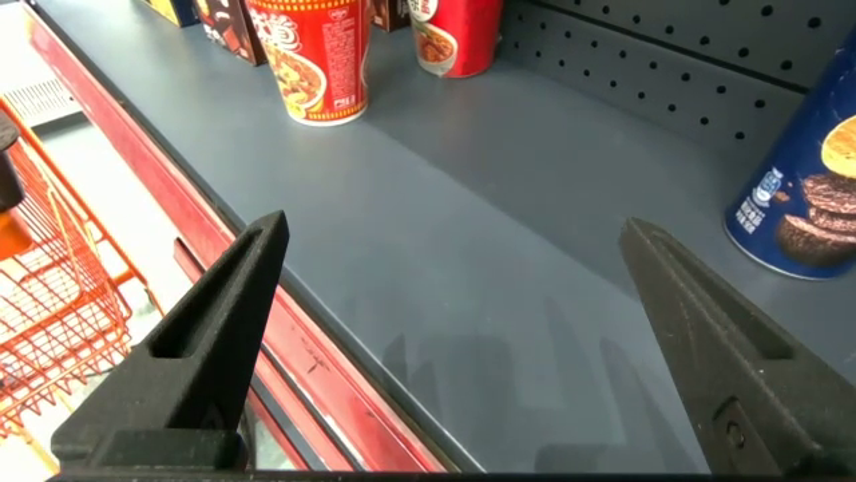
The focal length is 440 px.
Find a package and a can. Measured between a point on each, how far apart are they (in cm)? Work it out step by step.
Package: pixel (230, 38), depth ≈ 41.5 cm
Can: pixel (313, 31), depth ≈ 30.2 cm
Gap across the image ≈ 11.9 cm
Depth gap = 41.5 - 30.2 = 11.3 cm
Total distance = √(gap across the image² + depth gap²) = √(11.9² + 11.3²) = 16.4 cm
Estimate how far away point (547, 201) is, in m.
0.284
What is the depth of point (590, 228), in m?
0.269
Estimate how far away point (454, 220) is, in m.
0.271
